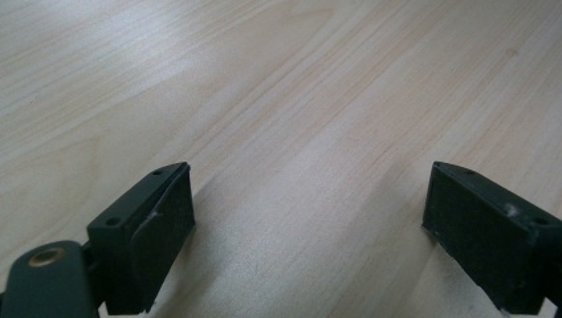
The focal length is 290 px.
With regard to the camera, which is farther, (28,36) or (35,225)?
(28,36)

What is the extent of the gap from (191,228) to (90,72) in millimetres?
99

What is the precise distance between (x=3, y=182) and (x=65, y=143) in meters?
0.03

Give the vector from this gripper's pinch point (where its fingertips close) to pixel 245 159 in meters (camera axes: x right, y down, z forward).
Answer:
(-0.024, -0.007, 0.006)

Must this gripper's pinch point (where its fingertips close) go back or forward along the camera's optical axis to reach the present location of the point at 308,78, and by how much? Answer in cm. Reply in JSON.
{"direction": "forward", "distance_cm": 2.5}

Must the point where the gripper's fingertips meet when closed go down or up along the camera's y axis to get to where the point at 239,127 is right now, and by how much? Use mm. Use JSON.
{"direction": "up", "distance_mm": 21}

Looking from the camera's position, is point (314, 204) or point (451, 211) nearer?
point (451, 211)

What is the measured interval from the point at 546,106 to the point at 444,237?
3.87 inches

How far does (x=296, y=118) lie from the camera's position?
5.05 inches

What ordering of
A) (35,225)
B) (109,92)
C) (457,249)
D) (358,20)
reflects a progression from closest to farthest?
(457,249) < (35,225) < (109,92) < (358,20)

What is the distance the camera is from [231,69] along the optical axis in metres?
0.14

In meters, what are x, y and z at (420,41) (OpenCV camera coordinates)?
(0.073, -0.062, 0.150)

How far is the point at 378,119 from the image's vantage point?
0.420ft

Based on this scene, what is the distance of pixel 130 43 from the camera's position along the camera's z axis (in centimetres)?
15.0

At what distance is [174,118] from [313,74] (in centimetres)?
6.8

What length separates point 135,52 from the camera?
146 mm

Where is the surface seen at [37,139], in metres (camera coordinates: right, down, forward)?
(-0.104, -0.008, 0.122)

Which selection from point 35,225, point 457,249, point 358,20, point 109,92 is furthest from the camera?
point 358,20

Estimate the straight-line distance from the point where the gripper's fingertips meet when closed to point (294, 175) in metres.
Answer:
0.005

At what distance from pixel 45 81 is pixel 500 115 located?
0.21 m

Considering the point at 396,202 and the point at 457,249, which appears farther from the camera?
the point at 396,202

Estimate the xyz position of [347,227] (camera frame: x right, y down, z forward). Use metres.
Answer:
(0.025, 0.025, 0.107)

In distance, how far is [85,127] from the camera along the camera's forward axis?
0.12 metres

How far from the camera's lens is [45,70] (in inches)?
5.54

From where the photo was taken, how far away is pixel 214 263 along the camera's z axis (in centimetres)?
10.1

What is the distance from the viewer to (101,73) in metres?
0.14

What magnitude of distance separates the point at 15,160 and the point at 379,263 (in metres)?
0.15
